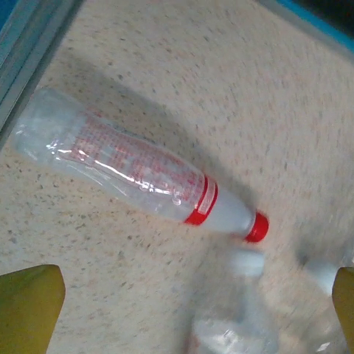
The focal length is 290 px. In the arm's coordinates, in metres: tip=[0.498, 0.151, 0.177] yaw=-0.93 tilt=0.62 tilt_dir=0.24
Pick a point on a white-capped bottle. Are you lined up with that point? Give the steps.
White-capped bottle: at (241, 313)
Spot straight below the gripper: (147, 232)
Error right in the picture ≈ 0.088 m
Error up in the picture ≈ -0.078 m
Picture right, in the arm's axes = (cos(yaw), sin(yaw)) = (cos(-0.93), sin(-0.93)) = (0.598, -0.802)
Picture up, in the arm's axes = (-sin(yaw), cos(yaw)) = (0.802, 0.598)
Move = error right * picture right + error up * picture up = 0.088 * (0.598, -0.802) + (-0.078) * (0.802, 0.598) = (-0.010, -0.117) m
Target = tip + move = (0.498, 0.151) + (-0.010, -0.117) = (0.488, 0.034) m
Distance to move = sqrt((-0.010)^2 + (-0.117)^2) = 0.117 m
Lined up (within 0.02 m)? 0.117 >= 0.02, so no
